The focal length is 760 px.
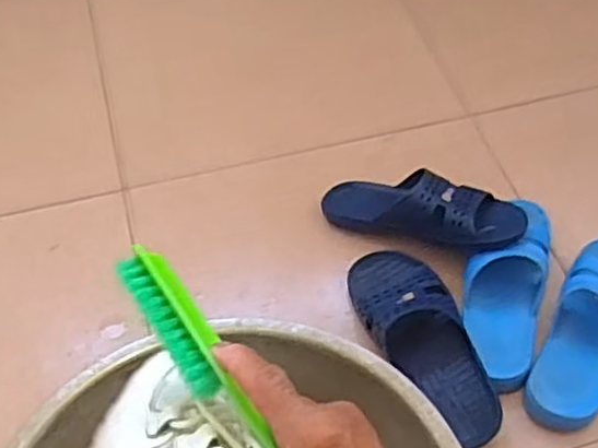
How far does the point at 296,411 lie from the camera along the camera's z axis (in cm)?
33.2

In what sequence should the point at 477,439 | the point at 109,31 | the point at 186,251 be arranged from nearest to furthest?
the point at 477,439 < the point at 186,251 < the point at 109,31

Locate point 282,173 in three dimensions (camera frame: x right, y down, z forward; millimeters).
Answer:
(-21, -67, 1009)

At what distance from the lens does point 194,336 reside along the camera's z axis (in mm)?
377

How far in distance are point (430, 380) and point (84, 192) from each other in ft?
1.651

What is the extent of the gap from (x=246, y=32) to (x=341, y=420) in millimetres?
954

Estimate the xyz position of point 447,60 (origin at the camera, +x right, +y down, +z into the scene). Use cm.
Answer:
(25.1, -27.6, 127.4)

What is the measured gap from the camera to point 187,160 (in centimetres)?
103.4

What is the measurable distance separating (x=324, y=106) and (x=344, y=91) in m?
0.041

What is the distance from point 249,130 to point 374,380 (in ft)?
1.596

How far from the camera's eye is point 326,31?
1.177 m

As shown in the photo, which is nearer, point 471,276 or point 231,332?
point 231,332

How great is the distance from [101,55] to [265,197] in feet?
1.235

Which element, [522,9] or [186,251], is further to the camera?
[522,9]

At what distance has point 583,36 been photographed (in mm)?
1284

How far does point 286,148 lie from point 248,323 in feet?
1.245

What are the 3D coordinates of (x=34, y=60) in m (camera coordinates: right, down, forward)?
(-0.385, -0.239, 1.147)

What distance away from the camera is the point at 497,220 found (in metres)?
0.863

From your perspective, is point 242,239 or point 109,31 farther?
point 109,31

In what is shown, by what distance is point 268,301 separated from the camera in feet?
2.948

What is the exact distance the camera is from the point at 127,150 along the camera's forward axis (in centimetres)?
104.7

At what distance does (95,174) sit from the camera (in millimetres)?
1024

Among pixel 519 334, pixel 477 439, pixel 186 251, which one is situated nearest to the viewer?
pixel 477 439
